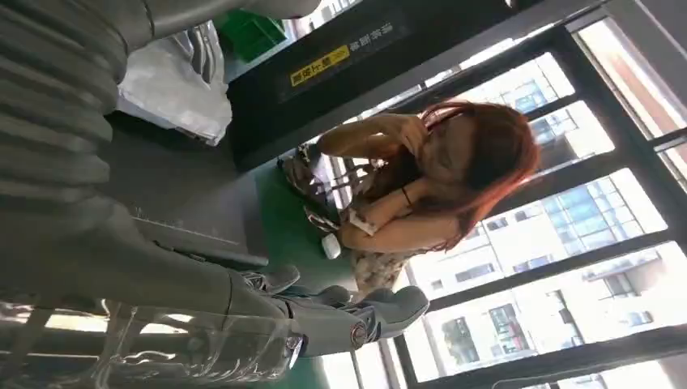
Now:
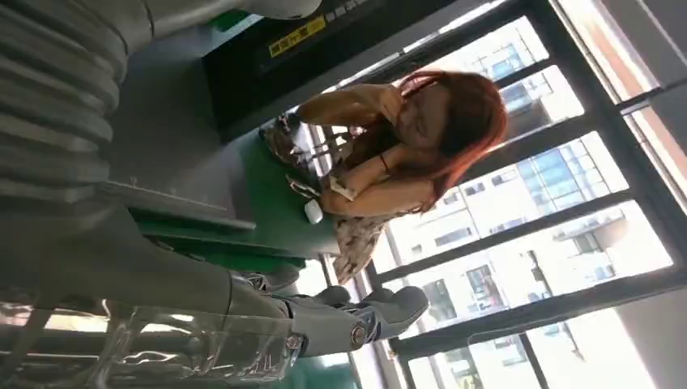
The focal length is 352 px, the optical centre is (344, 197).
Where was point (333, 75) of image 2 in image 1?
[353, 106]
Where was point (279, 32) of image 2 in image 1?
[300, 61]
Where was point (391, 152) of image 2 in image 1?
[414, 186]
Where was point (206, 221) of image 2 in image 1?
[215, 256]
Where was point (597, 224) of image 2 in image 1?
[630, 264]
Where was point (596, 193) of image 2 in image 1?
[627, 232]
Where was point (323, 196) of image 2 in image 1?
[342, 230]
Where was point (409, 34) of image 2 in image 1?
[437, 64]
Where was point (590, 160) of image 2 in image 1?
[620, 198]
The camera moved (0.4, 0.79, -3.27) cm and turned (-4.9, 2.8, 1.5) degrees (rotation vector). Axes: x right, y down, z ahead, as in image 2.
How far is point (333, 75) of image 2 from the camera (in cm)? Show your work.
Same point in image 1: (353, 106)
Lens distortion: small
Corrected for the turn = (353, 106) rotated by (4.9, -2.8, -1.5) degrees = (333, 73)
Parallax in y = 73 - 75 = -2 px, too small to triangulate
Estimated depth ~ 47.9 cm
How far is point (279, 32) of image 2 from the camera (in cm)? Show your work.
Same point in image 1: (300, 61)
Lens distortion: small
Corrected for the turn = (300, 61) rotated by (4.9, -2.8, -1.5) degrees = (276, 25)
Parallax in y = 25 - 32 = -7 px, too small to triangulate
Estimated depth ~ 52.2 cm
